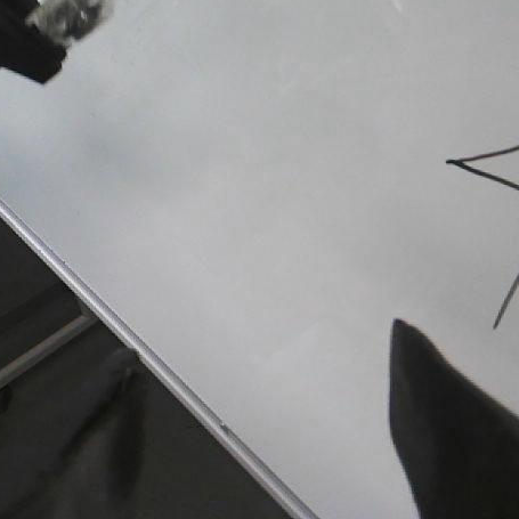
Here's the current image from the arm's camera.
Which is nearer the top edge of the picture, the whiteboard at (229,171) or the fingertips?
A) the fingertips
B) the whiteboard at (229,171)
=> B)
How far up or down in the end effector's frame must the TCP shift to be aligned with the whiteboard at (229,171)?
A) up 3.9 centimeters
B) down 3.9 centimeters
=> B)
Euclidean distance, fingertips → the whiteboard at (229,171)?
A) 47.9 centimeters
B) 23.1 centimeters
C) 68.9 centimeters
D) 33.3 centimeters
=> D)
